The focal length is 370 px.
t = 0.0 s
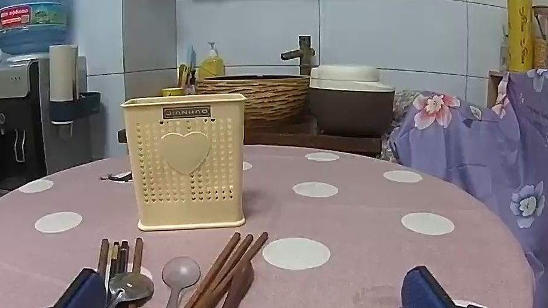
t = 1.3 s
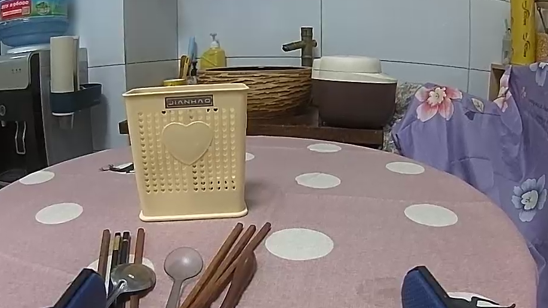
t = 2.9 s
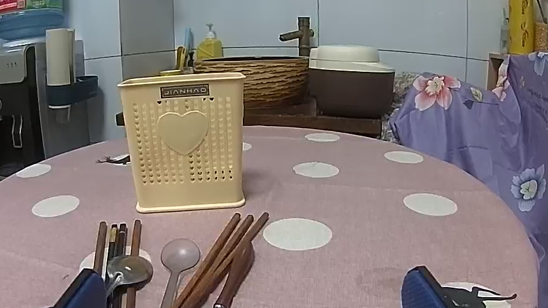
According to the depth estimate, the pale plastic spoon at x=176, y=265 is 31.1 cm from the camera.
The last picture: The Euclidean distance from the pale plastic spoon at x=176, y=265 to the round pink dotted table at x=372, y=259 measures 17.9 cm.
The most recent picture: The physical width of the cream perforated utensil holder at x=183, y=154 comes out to 12.9 cm.
